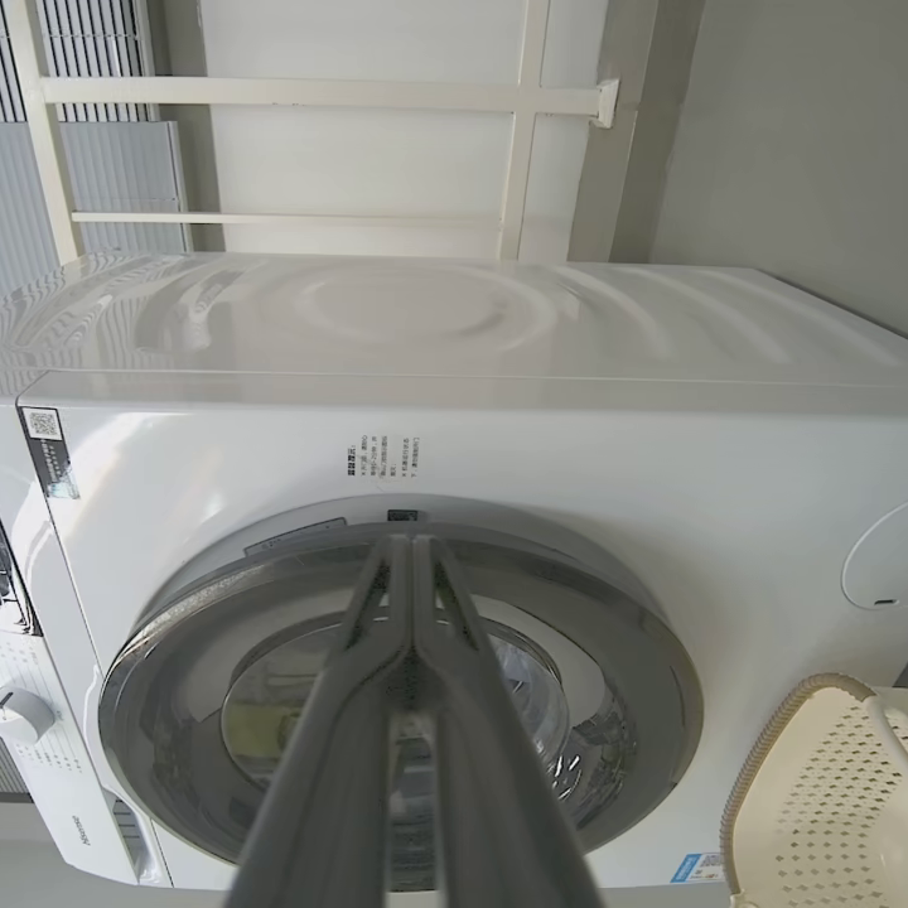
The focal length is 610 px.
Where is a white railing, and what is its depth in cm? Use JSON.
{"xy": [525, 98], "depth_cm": 94.9}
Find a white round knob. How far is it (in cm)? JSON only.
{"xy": [20, 716], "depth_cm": 48.7}
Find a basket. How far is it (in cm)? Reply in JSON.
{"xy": [861, 764], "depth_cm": 49.6}
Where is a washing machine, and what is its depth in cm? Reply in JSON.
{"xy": [710, 474], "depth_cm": 39.8}
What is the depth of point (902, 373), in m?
0.453
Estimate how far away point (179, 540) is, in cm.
41.2
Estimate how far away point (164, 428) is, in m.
0.371
